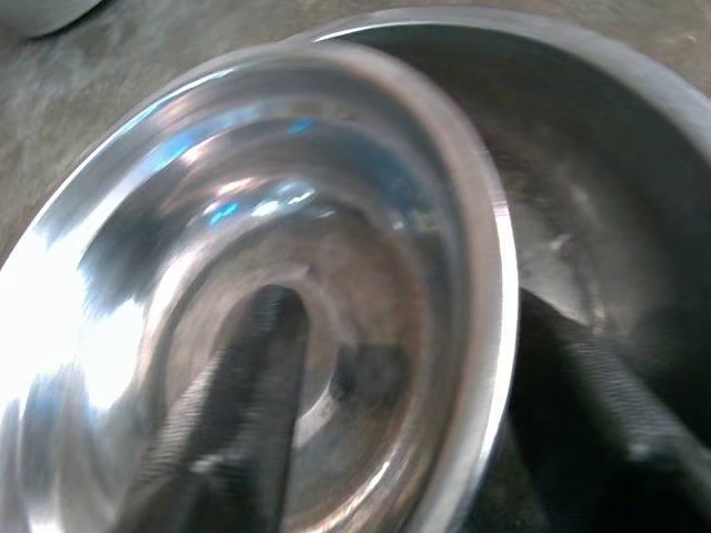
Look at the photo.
Tell me whether the spot at <240, 172> is closer to the camera than the spot at <531, 57>.
Nope.
The spot at <682, 109> — depth, in inches?
3.6 inches.
How far is the spot at <581, 143> from where the picture was taken, in inches?
4.3 inches.
If I drew a straight line from the spot at <240, 172> to the spot at <223, 93>, how long would it be, in inches?
0.9 inches.
Need depth of the spot at <323, 79> from the camera. Give it in inches.
4.6 inches.
i need the depth for the spot at <223, 93>
Give it in inches.
5.2 inches.
